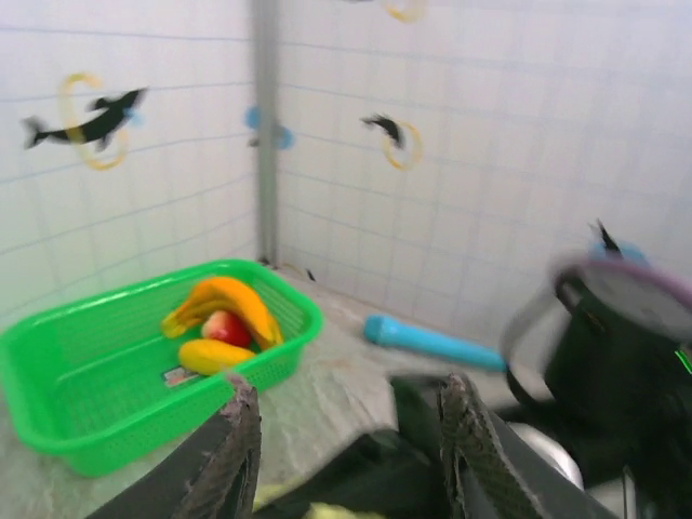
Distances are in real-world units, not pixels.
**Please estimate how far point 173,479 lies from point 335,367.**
0.615 m

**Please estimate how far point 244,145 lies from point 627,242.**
0.696 m

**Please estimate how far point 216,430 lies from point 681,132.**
0.709 m

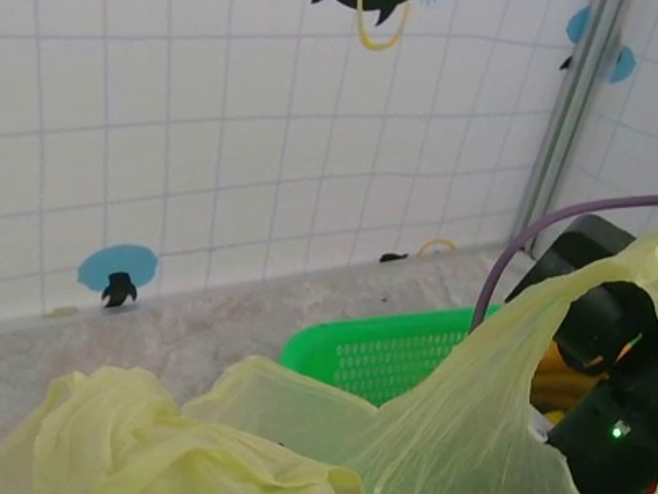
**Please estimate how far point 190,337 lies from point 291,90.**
0.289 m

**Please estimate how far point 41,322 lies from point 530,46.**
0.694 m

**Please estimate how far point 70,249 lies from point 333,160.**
0.325 m

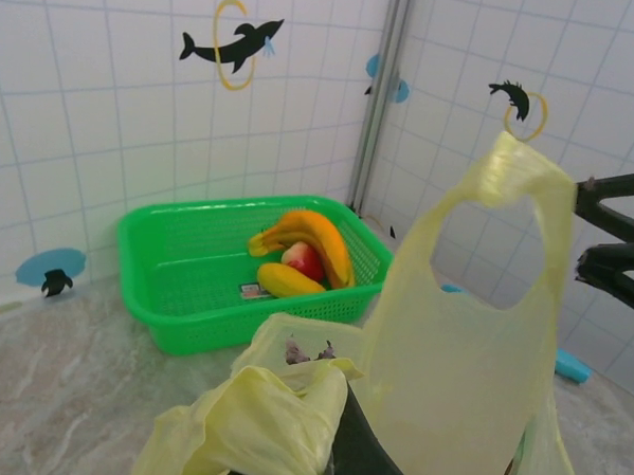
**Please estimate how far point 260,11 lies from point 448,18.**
0.344 m

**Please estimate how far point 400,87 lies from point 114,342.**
0.692 m

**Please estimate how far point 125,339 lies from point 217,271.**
0.182 m

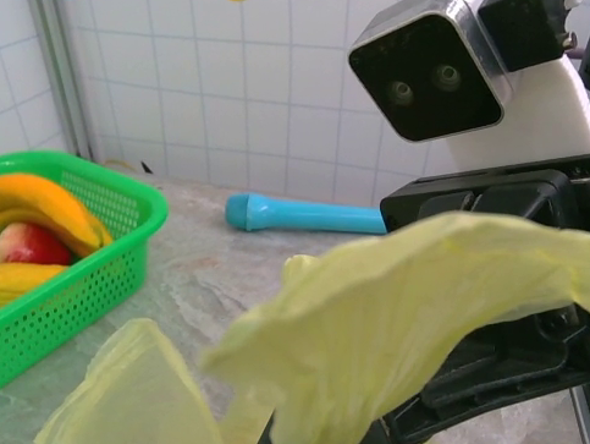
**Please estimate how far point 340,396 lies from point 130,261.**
0.448 m

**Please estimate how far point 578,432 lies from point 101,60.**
0.784 m

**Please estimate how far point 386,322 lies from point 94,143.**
0.857 m

